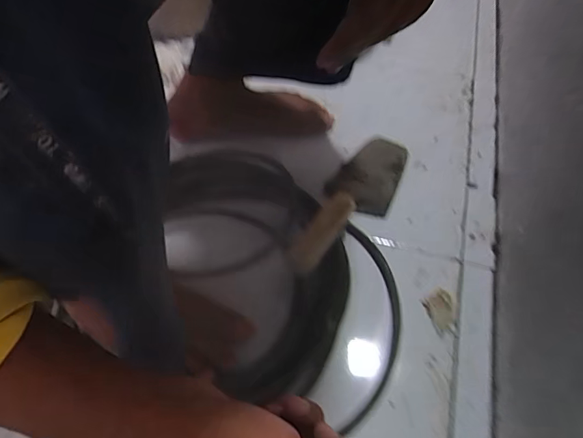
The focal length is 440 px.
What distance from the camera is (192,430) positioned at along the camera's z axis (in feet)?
0.75

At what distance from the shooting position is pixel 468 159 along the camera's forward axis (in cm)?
67.5

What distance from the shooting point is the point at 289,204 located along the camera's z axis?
0.56 meters

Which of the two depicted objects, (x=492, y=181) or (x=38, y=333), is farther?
(x=492, y=181)

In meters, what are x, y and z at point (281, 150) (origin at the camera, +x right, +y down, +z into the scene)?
(-0.015, -0.100, 0.651)

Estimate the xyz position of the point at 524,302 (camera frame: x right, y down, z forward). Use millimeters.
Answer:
(218, 78, 414)

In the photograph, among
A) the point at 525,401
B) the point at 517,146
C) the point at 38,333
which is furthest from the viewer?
the point at 517,146

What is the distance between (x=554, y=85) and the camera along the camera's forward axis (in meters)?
0.63

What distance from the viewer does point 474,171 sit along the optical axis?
66.0cm

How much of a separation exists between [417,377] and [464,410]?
0.05 meters

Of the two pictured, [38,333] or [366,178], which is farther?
[366,178]

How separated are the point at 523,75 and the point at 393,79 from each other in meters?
0.21

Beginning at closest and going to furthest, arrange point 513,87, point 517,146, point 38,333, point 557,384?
point 38,333 → point 557,384 → point 517,146 → point 513,87

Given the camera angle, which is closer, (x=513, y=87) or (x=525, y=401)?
(x=525, y=401)

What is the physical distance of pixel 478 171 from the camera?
659 millimetres

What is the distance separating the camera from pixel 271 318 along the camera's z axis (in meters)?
0.49

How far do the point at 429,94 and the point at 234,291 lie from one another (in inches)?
19.86

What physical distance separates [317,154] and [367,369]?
323mm

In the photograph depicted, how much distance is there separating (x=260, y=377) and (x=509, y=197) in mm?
383

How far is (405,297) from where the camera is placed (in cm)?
51.9

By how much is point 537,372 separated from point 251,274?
302mm

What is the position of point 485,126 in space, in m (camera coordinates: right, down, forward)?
(0.319, -0.151, 0.726)

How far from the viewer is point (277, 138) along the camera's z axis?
0.67 m
